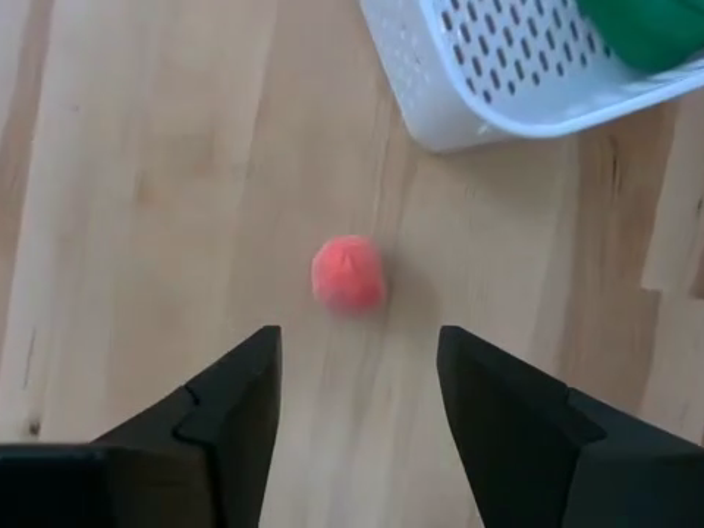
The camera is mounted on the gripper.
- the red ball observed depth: 187 mm
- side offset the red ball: left: 2 mm
